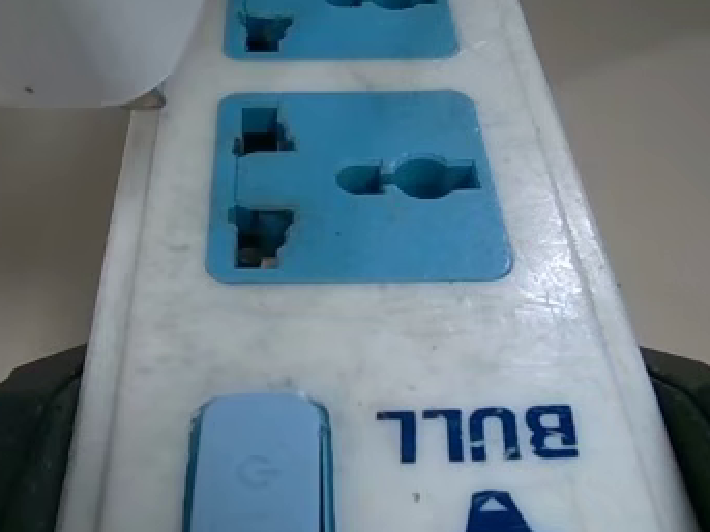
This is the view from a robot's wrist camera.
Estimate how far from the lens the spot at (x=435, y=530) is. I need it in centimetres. Roughly 6.8 centimetres from the viewpoint.
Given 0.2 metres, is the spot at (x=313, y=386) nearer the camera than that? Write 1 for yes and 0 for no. 1
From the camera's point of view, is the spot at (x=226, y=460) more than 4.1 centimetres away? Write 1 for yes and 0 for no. 1
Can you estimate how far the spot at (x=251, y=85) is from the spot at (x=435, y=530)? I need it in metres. Around 0.060 metres, point to point.
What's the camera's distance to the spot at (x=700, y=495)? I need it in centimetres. The depth is 7.2 centimetres.
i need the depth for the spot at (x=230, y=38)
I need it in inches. The spot at (x=230, y=38) sits about 4.3 inches away.
